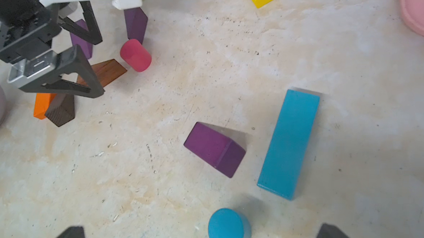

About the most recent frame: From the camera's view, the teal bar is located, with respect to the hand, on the right.
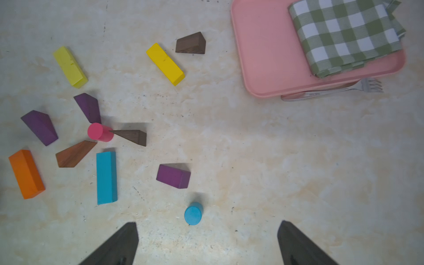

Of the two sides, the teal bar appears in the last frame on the left.
